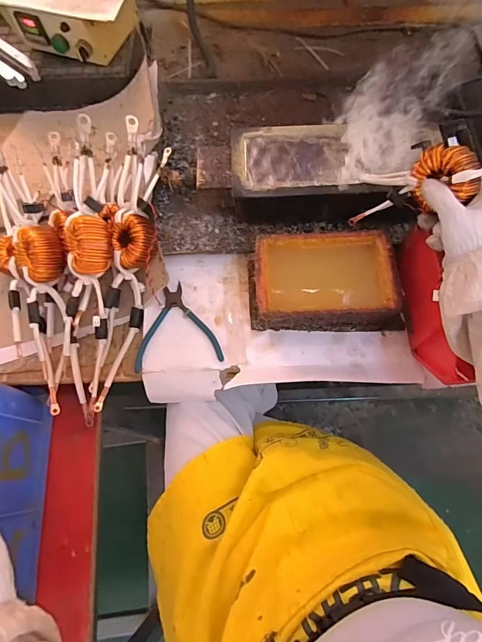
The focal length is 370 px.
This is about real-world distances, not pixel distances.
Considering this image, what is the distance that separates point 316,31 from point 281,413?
41.84 inches

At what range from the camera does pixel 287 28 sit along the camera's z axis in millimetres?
800

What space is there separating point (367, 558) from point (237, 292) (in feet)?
1.258

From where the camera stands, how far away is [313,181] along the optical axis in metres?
0.554

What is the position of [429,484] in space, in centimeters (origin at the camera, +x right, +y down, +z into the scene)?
(59.9, 51.6, 112.4)

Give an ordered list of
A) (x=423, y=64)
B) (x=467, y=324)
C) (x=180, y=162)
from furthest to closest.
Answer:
(x=180, y=162)
(x=423, y=64)
(x=467, y=324)

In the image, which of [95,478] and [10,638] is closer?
[10,638]

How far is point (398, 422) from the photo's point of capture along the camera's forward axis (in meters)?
1.203

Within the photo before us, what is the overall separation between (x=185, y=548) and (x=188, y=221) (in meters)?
0.483

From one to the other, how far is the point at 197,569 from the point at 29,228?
50.6cm

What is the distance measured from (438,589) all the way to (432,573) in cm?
1.4

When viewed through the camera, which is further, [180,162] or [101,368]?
[180,162]

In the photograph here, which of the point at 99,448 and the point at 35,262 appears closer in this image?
the point at 35,262

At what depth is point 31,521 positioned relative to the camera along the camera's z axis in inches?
21.19

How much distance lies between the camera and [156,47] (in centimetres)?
79.8

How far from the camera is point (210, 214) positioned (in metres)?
0.637

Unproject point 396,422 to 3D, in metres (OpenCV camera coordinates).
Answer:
(0.528, 0.341, 1.204)

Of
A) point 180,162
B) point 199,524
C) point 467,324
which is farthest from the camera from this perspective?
point 180,162

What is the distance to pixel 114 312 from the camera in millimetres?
599

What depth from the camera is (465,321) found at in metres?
0.402

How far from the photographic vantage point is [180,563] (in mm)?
461

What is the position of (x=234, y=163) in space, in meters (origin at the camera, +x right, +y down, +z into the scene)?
(-0.007, -0.248, 0.572)

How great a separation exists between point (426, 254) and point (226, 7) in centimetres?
74.6
